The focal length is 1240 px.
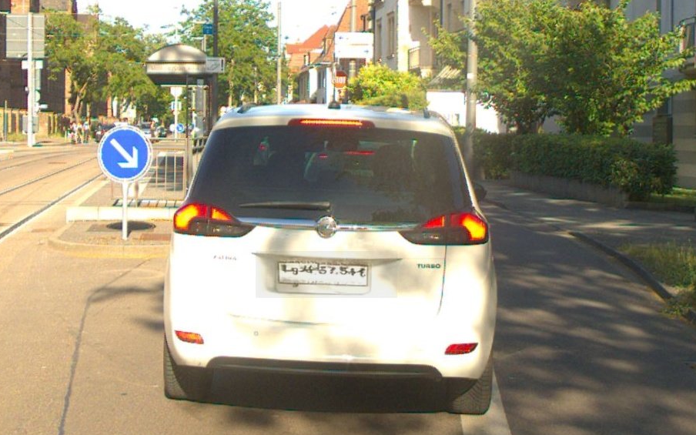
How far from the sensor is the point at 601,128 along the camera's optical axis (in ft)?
97.0

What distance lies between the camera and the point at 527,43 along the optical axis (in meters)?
30.3

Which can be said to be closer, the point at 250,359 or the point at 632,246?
the point at 250,359

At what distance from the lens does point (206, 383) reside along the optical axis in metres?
6.33

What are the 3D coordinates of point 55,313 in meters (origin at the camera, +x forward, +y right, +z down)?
(9.99, -2.36, 0.74)

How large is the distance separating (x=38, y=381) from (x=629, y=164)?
59.2 feet

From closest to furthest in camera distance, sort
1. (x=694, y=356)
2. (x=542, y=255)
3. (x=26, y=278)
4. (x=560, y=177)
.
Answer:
(x=694, y=356), (x=26, y=278), (x=542, y=255), (x=560, y=177)

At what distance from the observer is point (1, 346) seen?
27.9 feet

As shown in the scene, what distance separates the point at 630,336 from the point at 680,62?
63.5ft

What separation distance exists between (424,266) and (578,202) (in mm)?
19113

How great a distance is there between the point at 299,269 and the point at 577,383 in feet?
8.05

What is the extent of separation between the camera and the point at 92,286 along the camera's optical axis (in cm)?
1151

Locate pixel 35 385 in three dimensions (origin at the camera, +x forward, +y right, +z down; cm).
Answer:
(735, -185, 95)

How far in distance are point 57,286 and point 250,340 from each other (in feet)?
19.2

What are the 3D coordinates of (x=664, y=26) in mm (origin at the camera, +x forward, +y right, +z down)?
(33960, 8562, -4935)

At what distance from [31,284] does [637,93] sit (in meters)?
20.1

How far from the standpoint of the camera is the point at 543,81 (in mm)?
31089

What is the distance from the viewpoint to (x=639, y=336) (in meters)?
9.76

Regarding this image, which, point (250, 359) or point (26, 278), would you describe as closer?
point (250, 359)

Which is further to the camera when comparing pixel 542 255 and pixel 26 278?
pixel 542 255

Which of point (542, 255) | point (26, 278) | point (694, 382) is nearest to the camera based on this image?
point (694, 382)

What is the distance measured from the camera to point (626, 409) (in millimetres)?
7291

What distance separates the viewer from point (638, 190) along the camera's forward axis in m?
23.8
